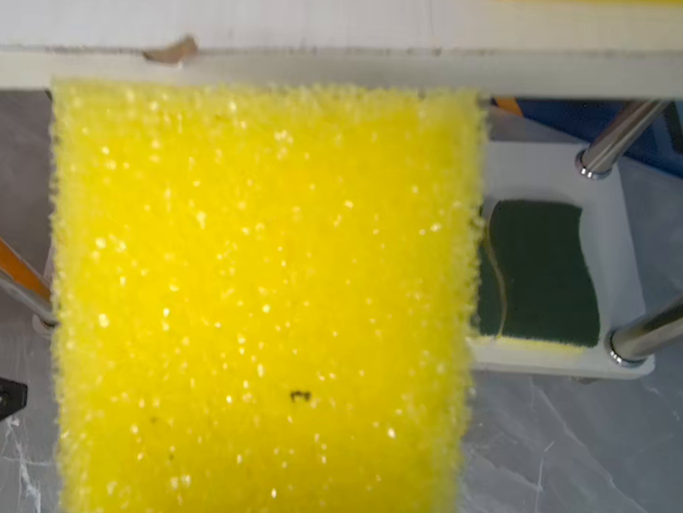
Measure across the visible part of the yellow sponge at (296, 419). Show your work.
True span ≈ 7.1 cm
Endpoints: (58, 419), (466, 419)
Apparent span = 466 - 58 = 408 px
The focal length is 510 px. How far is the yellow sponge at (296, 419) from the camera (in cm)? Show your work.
Distance from the camera = focal length * true span / apparent span = 510 * 7.1 / 408 = 8.9 cm
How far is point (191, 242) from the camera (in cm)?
8.4
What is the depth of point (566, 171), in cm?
45.0
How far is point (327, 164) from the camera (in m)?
0.082
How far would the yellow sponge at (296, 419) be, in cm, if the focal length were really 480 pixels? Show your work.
Distance from the camera = focal length * true span / apparent span = 480 * 7.1 / 408 = 8.4 cm
